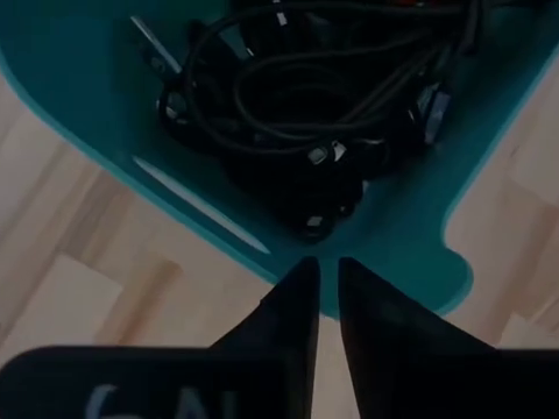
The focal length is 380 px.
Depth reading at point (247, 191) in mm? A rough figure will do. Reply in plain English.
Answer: The depth of point (247, 191) is 216 mm.
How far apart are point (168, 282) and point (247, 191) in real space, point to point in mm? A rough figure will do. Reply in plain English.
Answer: Straight-line distance, point (168, 282) to point (247, 191): 75 mm.
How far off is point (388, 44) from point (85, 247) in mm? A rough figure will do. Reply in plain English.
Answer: Between point (85, 247) and point (388, 44), the distance is 205 mm.
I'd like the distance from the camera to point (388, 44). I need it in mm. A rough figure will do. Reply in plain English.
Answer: From the lens, point (388, 44) is about 190 mm away.
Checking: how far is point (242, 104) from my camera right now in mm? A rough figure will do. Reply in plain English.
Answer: The depth of point (242, 104) is 182 mm.
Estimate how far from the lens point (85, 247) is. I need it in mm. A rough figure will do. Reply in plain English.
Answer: Looking through the camera, point (85, 247) is about 228 mm away.
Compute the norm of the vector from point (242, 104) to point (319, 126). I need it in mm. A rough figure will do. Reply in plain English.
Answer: Point (242, 104) and point (319, 126) are 38 mm apart.
